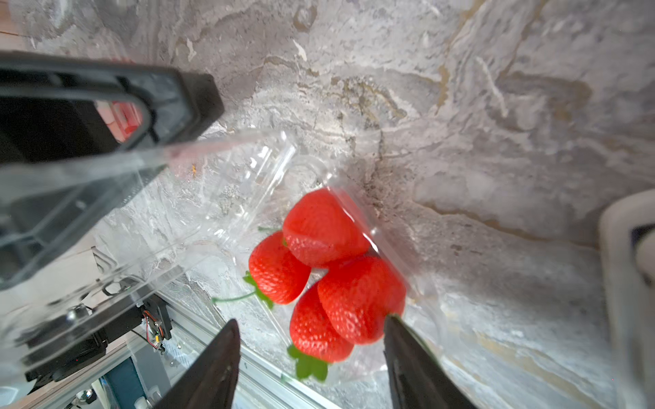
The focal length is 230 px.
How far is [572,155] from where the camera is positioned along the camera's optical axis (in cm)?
7.8

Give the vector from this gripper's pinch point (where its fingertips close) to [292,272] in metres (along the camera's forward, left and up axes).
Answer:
(0.032, 0.013, 0.014)

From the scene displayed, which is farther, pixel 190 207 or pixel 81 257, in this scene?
pixel 81 257

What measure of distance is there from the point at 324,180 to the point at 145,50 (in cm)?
21.0

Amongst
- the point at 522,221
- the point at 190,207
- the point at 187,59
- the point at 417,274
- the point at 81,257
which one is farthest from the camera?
the point at 81,257

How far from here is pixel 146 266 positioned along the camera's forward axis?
14.35 inches

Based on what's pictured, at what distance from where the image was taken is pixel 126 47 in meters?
0.226

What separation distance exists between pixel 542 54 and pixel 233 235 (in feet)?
0.694

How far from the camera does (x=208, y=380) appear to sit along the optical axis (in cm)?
6.3

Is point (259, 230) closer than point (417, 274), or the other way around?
point (417, 274)

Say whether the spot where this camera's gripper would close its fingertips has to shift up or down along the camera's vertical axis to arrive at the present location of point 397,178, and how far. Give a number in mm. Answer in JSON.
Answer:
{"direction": "up", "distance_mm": 61}

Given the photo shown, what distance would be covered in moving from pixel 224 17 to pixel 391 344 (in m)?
0.193

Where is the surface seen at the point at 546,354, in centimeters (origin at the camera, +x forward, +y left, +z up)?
(9.8, -9.9, -6.1)

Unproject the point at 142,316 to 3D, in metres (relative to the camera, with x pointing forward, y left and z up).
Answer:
(0.400, 0.300, -0.188)

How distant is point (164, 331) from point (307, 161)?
402mm

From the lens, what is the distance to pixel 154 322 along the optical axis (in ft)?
1.256

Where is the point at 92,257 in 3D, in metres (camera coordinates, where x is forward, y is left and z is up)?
(0.582, 0.565, -0.133)

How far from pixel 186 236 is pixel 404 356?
253mm

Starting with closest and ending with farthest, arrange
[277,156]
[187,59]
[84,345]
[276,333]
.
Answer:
[277,156]
[187,59]
[276,333]
[84,345]

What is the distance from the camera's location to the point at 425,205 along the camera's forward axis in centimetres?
10.9

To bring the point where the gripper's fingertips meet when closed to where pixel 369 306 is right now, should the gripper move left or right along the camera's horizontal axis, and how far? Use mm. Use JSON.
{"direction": "right", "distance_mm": 24}

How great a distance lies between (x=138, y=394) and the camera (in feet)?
2.154

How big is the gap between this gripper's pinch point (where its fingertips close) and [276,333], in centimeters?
13.3

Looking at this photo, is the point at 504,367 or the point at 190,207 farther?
the point at 190,207

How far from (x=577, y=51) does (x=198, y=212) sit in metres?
0.260

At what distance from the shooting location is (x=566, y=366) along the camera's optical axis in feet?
0.311

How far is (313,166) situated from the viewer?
5.47 inches
